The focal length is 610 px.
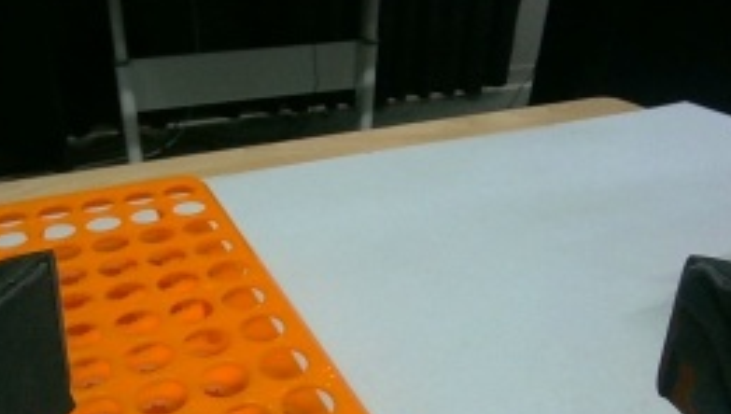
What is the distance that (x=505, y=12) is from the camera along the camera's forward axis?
271.0cm

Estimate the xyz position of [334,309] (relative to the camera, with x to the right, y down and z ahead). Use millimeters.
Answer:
(-18, 56, 332)

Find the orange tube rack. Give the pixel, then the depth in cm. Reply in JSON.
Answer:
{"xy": [175, 379], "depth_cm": 21.0}

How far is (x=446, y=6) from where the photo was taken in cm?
255.3

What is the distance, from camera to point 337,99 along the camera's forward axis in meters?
2.470

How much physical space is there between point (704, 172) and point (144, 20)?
1727mm

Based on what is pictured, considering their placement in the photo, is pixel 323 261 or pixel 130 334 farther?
pixel 323 261

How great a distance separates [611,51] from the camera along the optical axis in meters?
1.466

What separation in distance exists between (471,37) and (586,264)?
7.978 feet

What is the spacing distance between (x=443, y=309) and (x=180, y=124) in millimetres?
2066

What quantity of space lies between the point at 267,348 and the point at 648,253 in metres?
0.288

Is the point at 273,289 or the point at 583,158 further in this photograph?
the point at 583,158

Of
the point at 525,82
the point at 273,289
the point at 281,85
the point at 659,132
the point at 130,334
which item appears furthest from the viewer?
the point at 525,82

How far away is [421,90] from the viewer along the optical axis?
267.4cm

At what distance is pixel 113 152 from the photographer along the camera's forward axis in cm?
203.8

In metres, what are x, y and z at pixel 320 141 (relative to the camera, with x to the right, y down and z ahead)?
(-0.046, -0.064, 0.608)

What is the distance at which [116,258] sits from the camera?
0.908 ft

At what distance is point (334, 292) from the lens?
346 millimetres
